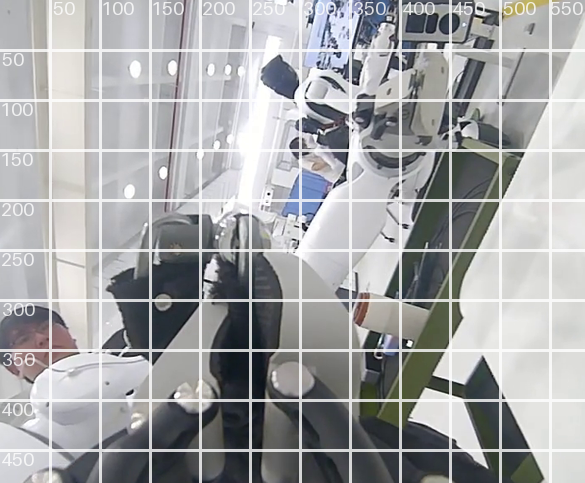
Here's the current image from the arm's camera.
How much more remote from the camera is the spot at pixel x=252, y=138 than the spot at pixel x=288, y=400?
5.86 metres

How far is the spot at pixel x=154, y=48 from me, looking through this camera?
5.11 metres

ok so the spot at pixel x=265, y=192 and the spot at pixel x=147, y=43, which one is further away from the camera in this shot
the spot at pixel x=265, y=192

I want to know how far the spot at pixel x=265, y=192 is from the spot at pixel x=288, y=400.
5.90 metres

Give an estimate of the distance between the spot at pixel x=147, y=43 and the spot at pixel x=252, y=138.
1.81 metres

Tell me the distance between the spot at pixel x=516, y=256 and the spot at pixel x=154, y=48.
5.58 metres

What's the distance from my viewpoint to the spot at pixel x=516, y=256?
0.50 metres

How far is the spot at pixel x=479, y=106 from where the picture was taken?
3.01 metres

